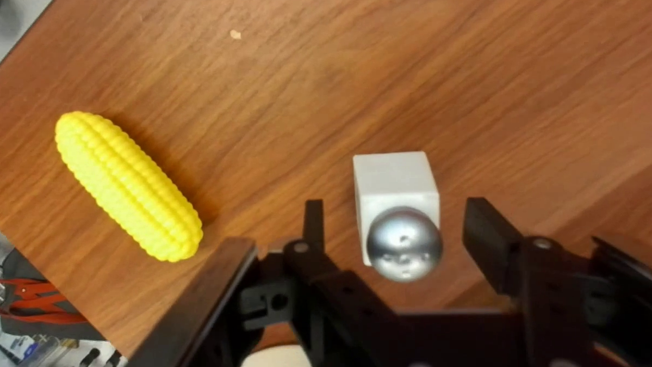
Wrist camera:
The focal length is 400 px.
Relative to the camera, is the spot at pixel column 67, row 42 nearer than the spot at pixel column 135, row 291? yes
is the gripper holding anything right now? doesn't look like it, the jaws are open
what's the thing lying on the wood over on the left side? a yellow corn cob, probably a toy
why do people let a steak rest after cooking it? resting helps the meat hold onto its juices when you cut it.
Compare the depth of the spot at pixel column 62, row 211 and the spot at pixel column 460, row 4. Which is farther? spot at pixel column 62, row 211
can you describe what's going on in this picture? a black gripper is open over a brown wood-grain surface, with a white blocky thing with a shiny silver rounded top between its jaws. a yellow corn cob lies off to the left. there's some blurry clutter with red and black bits past the edge in the bottom left corner.
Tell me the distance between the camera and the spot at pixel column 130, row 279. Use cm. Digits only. 23.7
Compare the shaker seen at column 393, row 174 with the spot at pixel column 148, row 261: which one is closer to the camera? shaker seen at column 393, row 174
